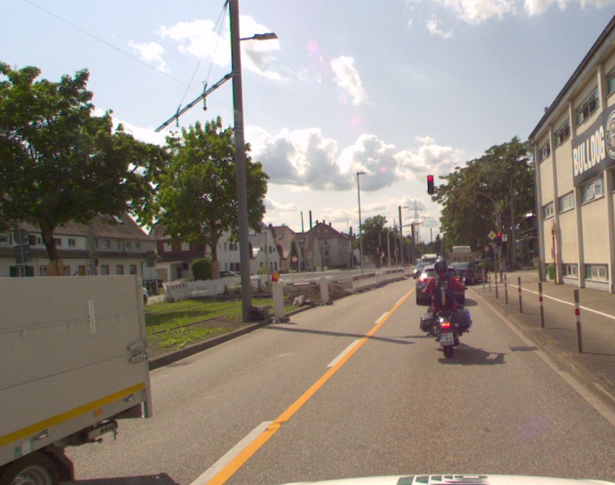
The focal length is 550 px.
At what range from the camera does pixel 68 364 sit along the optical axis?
4.02m

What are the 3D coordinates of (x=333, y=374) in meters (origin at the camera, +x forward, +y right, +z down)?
(8.06, 0.43, 1.89)

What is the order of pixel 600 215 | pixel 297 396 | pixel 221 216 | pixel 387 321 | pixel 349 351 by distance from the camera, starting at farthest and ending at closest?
pixel 221 216 → pixel 600 215 → pixel 387 321 → pixel 349 351 → pixel 297 396

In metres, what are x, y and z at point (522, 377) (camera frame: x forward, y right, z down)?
(6.88, 2.85, 1.77)

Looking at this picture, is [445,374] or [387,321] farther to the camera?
[387,321]

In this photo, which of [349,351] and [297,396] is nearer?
[297,396]

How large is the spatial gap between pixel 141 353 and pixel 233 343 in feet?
28.5

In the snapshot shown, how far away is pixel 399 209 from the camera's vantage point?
229 ft

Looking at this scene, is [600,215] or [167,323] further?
[600,215]

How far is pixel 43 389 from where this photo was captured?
3.80 metres

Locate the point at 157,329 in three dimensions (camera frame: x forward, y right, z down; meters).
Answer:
(4.97, -1.17, 0.73)

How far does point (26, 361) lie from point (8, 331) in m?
0.21

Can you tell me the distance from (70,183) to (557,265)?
2122cm

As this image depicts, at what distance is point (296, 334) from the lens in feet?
45.2

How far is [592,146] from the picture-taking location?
1895 cm

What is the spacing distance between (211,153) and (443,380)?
3388cm

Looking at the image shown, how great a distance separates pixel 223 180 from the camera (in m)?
40.7

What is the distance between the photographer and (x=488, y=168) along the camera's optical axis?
61.4 metres

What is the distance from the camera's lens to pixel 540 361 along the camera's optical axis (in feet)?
26.0

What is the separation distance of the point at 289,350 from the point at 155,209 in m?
30.0

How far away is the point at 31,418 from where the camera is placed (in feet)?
12.0

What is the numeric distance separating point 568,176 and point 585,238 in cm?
353

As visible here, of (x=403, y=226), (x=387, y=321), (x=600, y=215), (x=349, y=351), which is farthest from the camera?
(x=403, y=226)
